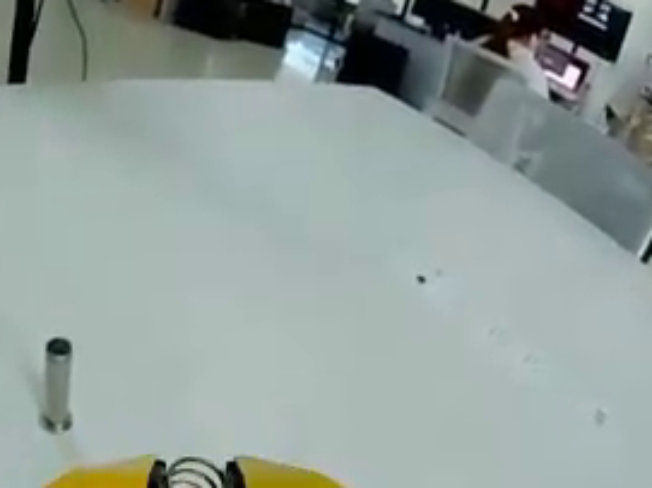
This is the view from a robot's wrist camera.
What is the depth value of the spot at pixel x=34, y=431?
1. 0.210 m
2. 0.094 m
3. 0.141 m
4. 0.063 m
1.
What is the depth value of the spot at pixel x=270, y=323?
1. 0.370 m
2. 0.638 m
3. 1.103 m
1.
What is the depth value of the spot at pixel x=20, y=22?
1. 0.501 m
2. 1.162 m
3. 1.769 m
4. 0.763 m
4.
What is the depth value of the spot at pixel x=535, y=457?
1. 0.354 m
2. 0.558 m
3. 1.390 m
4. 0.881 m
1.
